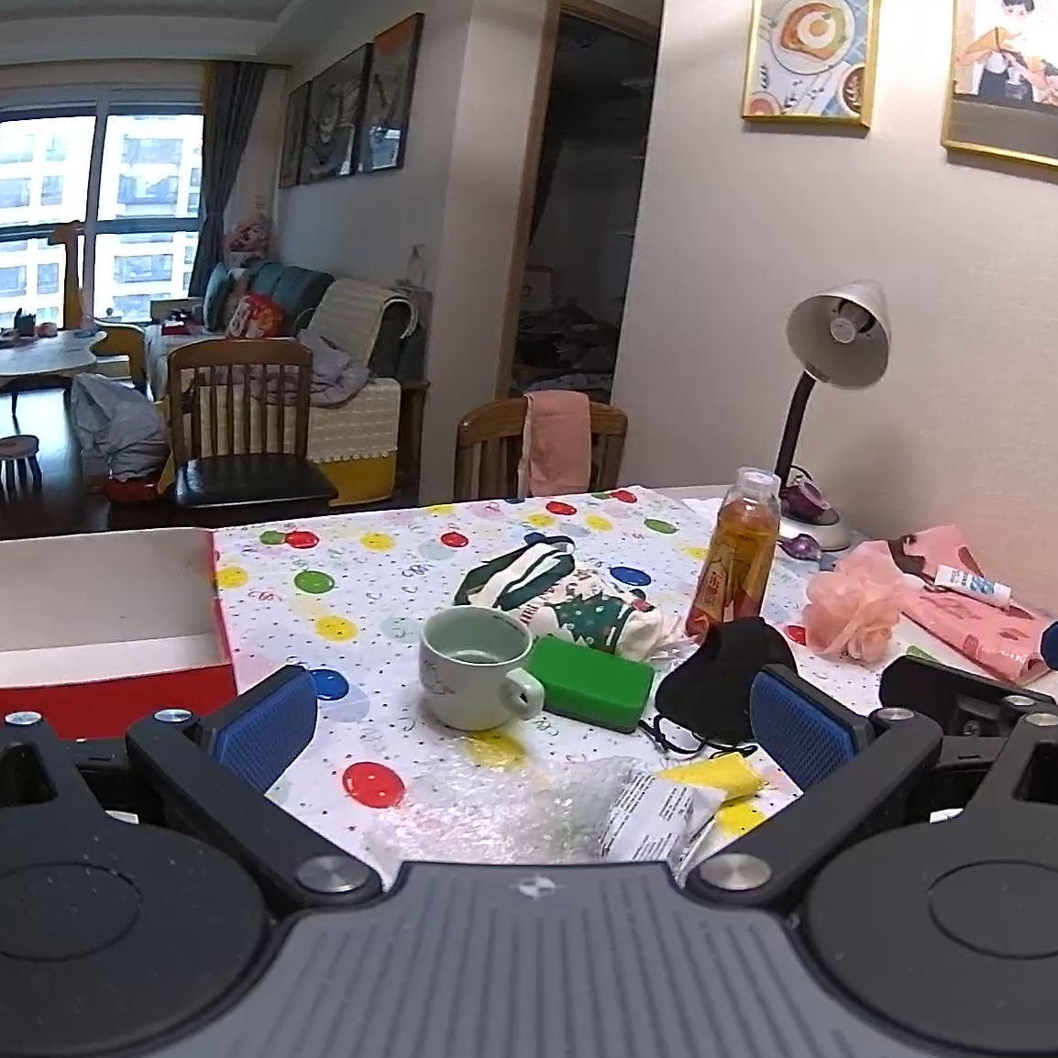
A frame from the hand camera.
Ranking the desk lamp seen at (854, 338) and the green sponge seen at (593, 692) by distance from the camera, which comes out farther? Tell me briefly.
The desk lamp is further.

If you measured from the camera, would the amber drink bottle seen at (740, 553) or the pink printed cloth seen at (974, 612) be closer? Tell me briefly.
The amber drink bottle is closest.

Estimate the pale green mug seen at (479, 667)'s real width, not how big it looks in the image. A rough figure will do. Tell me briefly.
Around 3 in, I'd say.

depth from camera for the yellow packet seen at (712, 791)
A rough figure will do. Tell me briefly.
About 18 in from the camera.

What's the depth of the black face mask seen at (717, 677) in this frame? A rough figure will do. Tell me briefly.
Roughly 21 in from the viewpoint.

